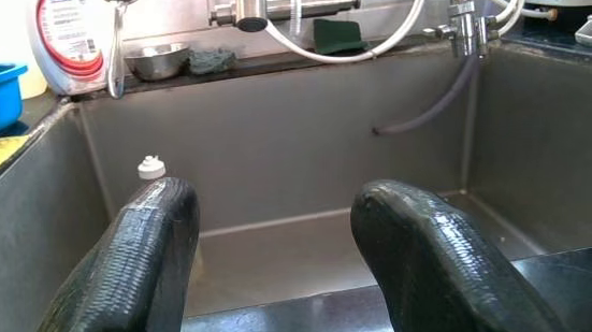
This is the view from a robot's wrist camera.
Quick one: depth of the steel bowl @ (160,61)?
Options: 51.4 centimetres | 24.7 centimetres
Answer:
51.4 centimetres
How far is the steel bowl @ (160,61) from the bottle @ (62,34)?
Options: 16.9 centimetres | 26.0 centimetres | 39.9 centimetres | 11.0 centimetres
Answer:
11.0 centimetres
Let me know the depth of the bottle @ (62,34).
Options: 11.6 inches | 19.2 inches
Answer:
19.2 inches
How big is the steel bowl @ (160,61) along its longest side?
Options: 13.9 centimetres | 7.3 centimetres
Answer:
7.3 centimetres
